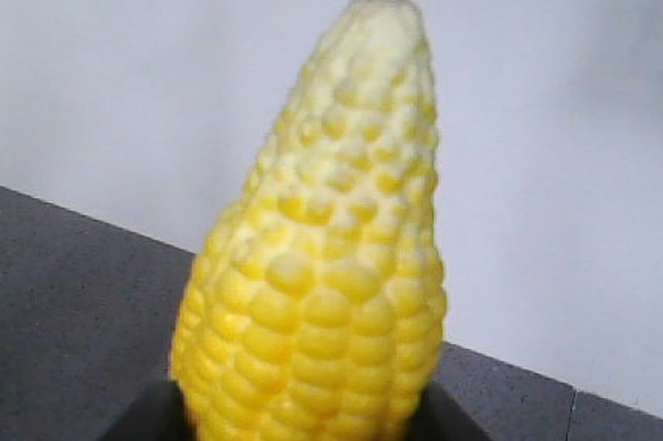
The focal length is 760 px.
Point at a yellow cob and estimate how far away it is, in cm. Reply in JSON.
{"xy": [308, 334], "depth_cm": 9.6}
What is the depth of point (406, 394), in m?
0.104
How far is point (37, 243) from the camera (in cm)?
72.2
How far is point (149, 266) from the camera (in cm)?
70.6
